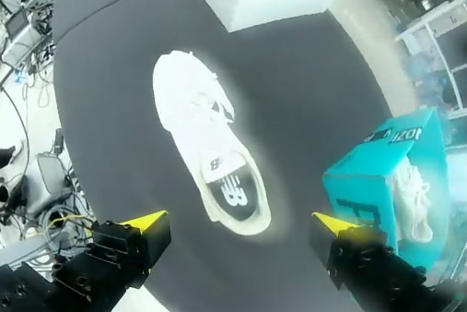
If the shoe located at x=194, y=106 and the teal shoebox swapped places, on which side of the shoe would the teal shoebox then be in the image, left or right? left
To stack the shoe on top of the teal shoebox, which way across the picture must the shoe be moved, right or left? right
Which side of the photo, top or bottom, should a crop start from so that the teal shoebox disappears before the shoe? bottom
